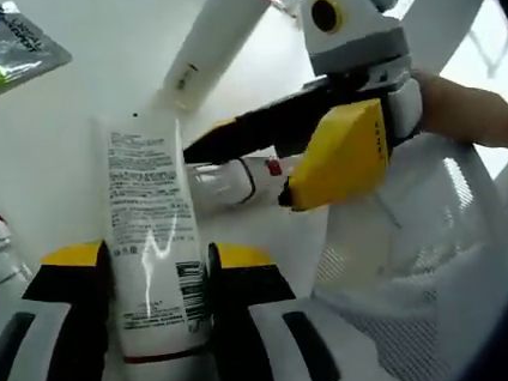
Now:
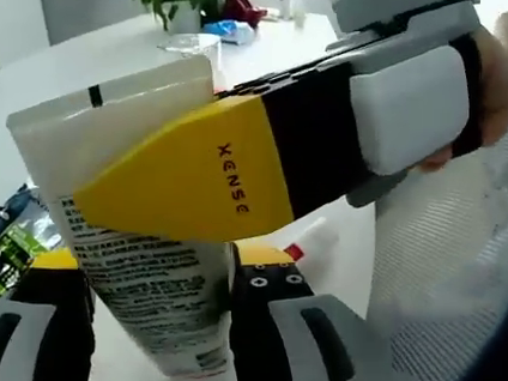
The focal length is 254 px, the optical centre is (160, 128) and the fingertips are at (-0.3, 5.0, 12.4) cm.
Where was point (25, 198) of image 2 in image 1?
out of view
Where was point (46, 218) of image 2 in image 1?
[13, 42]
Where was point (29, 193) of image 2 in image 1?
[2, 16]
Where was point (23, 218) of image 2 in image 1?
out of view
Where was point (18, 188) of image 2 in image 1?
out of view
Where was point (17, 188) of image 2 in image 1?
out of view
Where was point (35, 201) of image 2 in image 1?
[8, 26]
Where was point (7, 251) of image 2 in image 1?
out of view
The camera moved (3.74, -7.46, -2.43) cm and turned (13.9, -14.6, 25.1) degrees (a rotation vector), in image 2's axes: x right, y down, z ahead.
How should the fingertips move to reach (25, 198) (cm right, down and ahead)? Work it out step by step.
In image 1: out of view, so can't triangulate
Depth by eye ≈ 27.2 cm
Right of the camera ≈ -16.5 cm
Down from the camera ≈ 8.6 cm
From the fingertips = (right, down, depth) − fingertips = (-16.5, 8.6, 27.2) − (-0.3, 5.0, 12.4) = (-16.2, 3.6, 14.8) cm
Between the fingers? no
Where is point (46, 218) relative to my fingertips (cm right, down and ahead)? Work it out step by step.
In image 1: (13, 42)
Lens distortion: too large to triangulate
Depth by eye ≈ 24.7 cm
Right of the camera ≈ -12.6 cm
Down from the camera ≈ 10.0 cm
From the fingertips = (right, down, depth) − fingertips = (-12.6, 10.0, 24.7) − (-0.3, 5.0, 12.4) = (-12.3, 5.0, 12.3) cm
Between the fingers? no
